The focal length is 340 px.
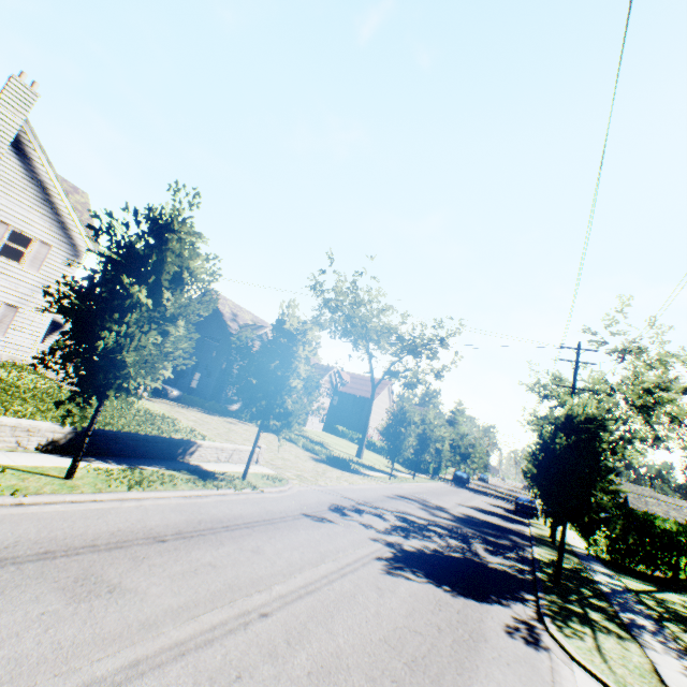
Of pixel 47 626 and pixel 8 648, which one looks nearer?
pixel 8 648

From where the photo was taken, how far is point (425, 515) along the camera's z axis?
17.0 metres

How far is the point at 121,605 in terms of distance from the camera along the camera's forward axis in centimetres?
454

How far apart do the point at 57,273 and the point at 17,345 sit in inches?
161

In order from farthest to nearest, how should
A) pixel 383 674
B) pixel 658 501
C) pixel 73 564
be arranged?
pixel 658 501 > pixel 73 564 > pixel 383 674

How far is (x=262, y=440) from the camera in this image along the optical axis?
952 inches

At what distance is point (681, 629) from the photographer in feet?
35.4

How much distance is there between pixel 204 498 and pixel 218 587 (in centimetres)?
472

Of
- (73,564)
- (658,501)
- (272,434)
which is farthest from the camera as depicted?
(658,501)

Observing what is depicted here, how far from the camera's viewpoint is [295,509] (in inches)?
452

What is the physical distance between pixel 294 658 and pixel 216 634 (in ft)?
3.52

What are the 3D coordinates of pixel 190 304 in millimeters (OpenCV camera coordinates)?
(-4084, -1046, 9172)

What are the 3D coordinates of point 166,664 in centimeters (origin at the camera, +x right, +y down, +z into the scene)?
(-197, 358, 383)

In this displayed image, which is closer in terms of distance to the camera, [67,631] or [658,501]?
[67,631]

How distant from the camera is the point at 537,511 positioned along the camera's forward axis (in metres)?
28.9

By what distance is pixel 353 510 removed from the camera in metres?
13.6

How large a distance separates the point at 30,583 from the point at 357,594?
525cm

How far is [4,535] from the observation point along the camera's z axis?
5348 millimetres

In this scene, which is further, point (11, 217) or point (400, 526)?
point (11, 217)

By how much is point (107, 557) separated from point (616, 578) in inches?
781

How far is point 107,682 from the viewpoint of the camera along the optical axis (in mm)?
3418

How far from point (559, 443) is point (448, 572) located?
18.3 feet

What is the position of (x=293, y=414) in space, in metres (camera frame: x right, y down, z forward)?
(-1.89, 2.70, 13.00)
